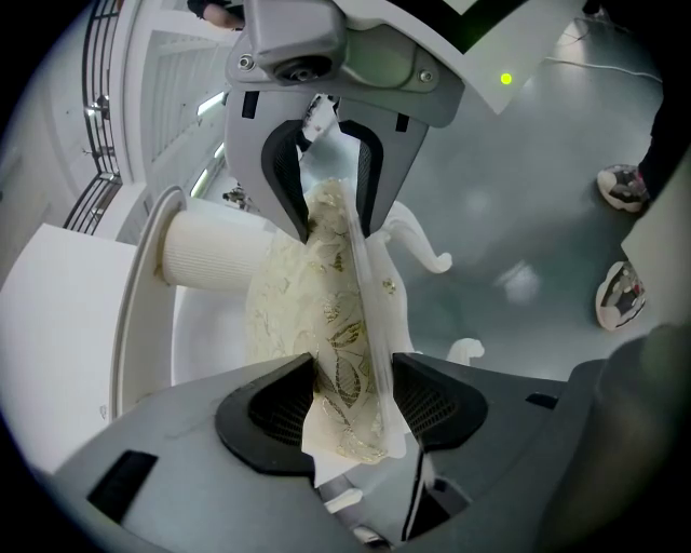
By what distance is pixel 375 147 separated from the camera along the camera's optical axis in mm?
75

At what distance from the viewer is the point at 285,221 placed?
4.26 inches

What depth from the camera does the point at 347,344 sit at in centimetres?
8.4

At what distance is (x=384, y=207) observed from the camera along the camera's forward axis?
100 mm

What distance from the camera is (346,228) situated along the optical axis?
0.11 metres

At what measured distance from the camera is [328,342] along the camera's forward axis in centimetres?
8.7

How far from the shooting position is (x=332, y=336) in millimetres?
88

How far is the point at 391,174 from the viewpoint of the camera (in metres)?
0.08

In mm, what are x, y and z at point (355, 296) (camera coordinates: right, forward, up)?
(4, 94, -12)

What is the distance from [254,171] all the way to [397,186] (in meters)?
0.09

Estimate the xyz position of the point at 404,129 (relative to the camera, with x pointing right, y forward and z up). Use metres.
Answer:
(0.028, 0.063, 0.073)

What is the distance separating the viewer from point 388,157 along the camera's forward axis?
7.6 centimetres

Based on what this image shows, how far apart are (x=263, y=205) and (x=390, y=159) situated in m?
0.08

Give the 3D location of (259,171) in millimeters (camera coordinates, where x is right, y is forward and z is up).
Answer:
(-50, 76, 59)

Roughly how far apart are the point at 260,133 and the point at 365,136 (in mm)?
53

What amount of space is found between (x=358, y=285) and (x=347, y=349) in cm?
3.7
